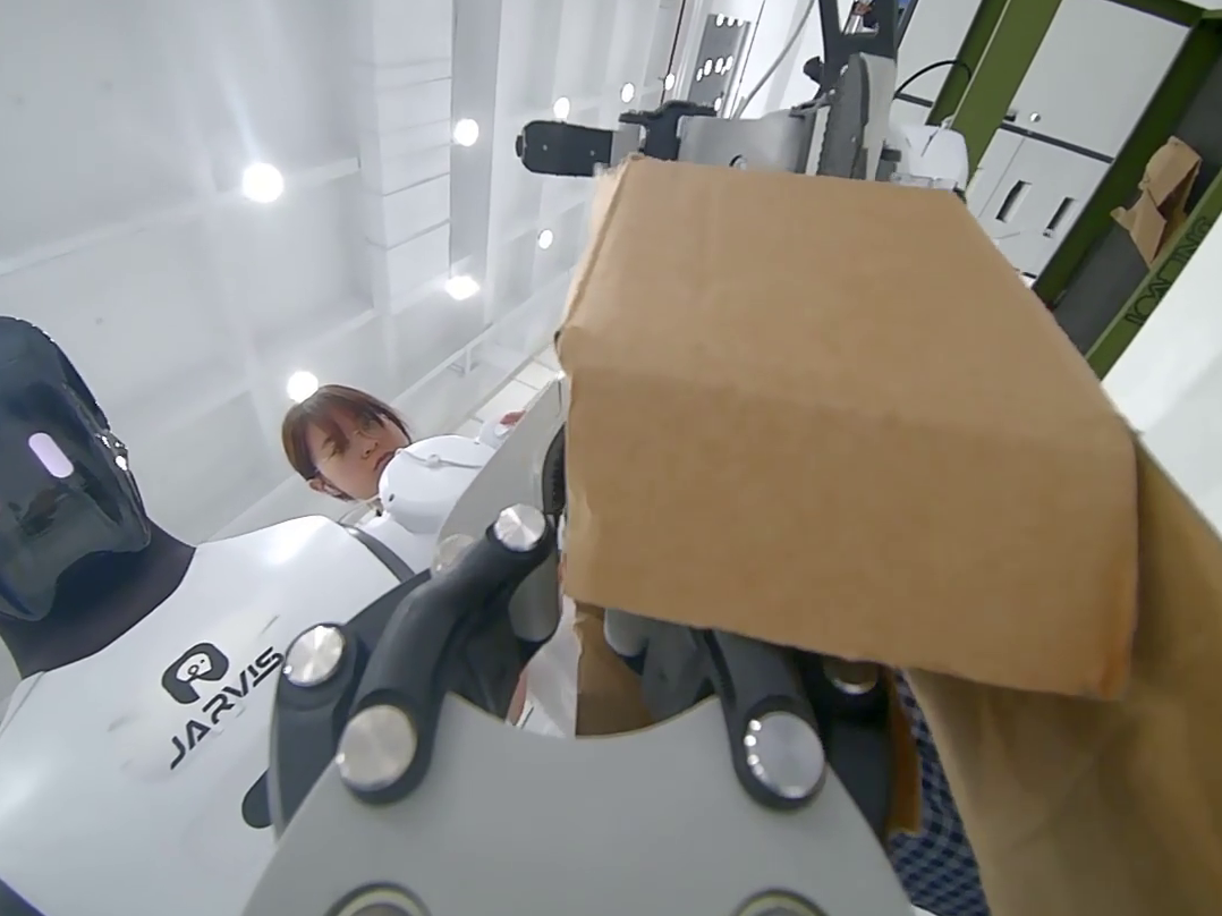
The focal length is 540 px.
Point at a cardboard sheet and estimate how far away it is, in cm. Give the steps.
Pixel: (830, 430)
Edges: (571, 389), (1133, 459)
Size in the image = sqrt((1133 - 571)**2 + (459 - 389)**2) = 566 px
Physical size ~ 6.9 cm
Distance = focal length * physical size / size in the image = 540 * 6.9 / 566 = 6.6 cm
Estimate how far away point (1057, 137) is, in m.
0.954
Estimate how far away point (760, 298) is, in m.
0.083
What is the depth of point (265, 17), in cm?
310.9
